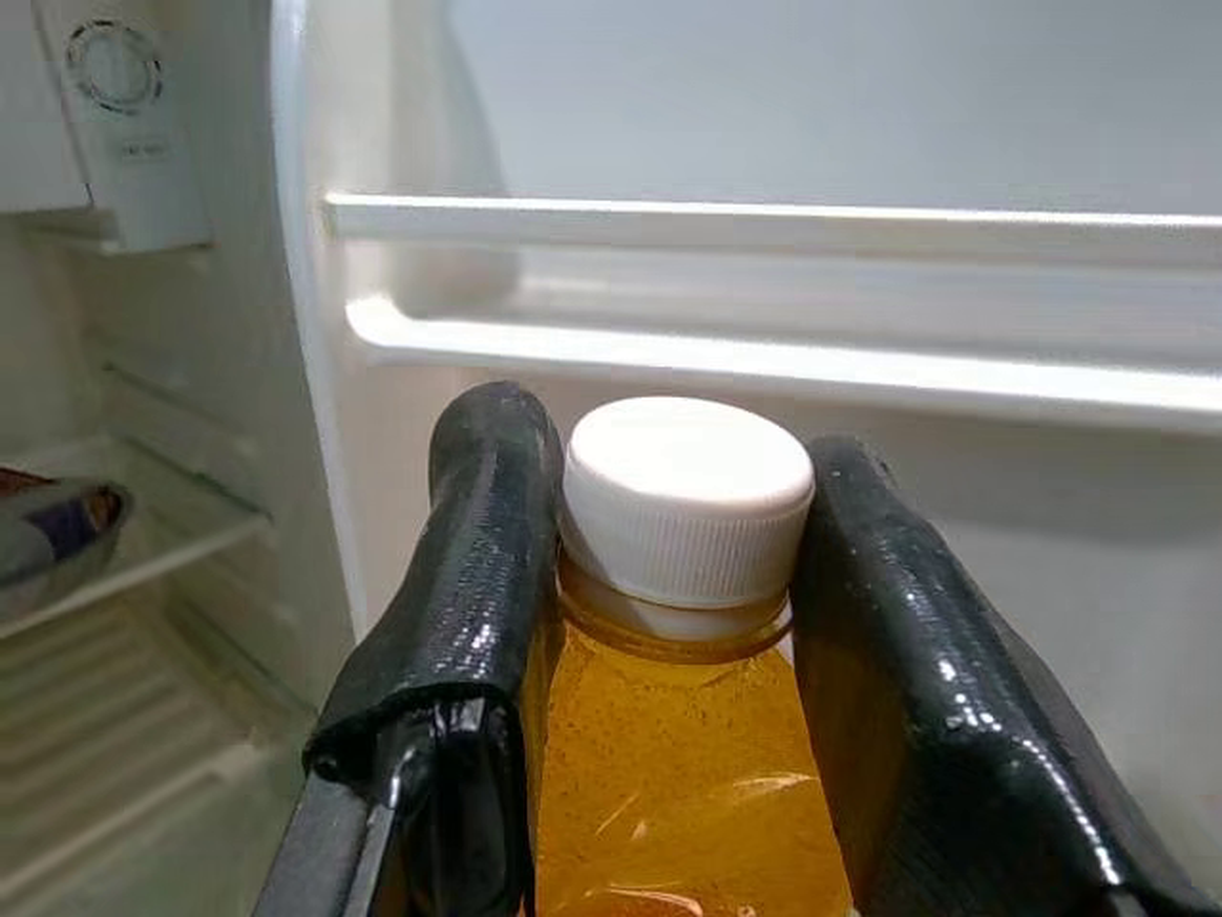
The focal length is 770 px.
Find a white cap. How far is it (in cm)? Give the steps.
Location: (690, 491)
Edges: (564, 487), (805, 517)
Span in the image = sqrt((805 - 564)^2 + (517 - 487)^2) = 243 px
True span ≈ 2.5 cm
Depth = focal length * true span / span in the image = 770 * 2.5 / 243 = 7.9 cm
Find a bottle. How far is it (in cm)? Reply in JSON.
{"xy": [680, 803], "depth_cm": 9.5}
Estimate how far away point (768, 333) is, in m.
0.228
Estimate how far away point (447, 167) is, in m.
0.296
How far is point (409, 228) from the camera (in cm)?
25.5
